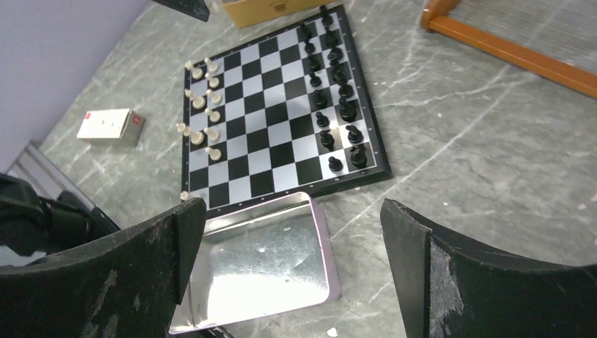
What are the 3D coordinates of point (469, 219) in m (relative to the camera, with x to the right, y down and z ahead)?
(0.171, 0.053, 0.313)

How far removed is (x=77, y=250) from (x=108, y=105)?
2.009 ft

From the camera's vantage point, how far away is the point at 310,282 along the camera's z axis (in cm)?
34.0

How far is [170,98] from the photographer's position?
532mm

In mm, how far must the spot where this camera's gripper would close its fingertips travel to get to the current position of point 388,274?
217

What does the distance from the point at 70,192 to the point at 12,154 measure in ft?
0.686

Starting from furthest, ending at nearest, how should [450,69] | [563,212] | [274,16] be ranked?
1. [274,16]
2. [450,69]
3. [563,212]

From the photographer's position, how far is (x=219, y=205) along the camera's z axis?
401 mm

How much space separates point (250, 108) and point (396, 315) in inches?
12.53

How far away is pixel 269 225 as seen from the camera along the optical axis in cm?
37.9

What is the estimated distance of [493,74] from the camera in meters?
0.356

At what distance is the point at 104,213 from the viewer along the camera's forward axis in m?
0.489

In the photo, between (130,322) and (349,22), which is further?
(349,22)

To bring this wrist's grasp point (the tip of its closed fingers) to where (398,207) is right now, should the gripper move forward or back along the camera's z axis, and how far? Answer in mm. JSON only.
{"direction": "back", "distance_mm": 26}

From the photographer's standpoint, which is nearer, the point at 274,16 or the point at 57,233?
the point at 57,233

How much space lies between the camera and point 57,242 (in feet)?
1.374

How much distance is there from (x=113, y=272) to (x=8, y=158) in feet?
2.494

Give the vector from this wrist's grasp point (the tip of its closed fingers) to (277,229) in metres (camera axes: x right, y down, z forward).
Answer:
(-0.027, 0.058, 0.227)

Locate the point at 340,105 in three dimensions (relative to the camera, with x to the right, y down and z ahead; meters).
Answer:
(0.047, -0.079, 0.391)

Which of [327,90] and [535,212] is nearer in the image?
[535,212]

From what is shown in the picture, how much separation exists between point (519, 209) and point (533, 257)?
4.6cm

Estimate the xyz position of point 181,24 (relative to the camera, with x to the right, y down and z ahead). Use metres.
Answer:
(-0.243, -0.282, 0.599)

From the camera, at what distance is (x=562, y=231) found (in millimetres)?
283

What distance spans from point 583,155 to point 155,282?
15.15 inches

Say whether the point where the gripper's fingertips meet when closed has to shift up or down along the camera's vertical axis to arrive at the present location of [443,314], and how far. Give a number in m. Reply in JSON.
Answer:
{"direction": "down", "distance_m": 0.021}

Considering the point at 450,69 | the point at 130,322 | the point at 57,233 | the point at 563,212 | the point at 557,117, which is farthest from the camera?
the point at 57,233

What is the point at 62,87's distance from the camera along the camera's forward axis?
0.625 metres
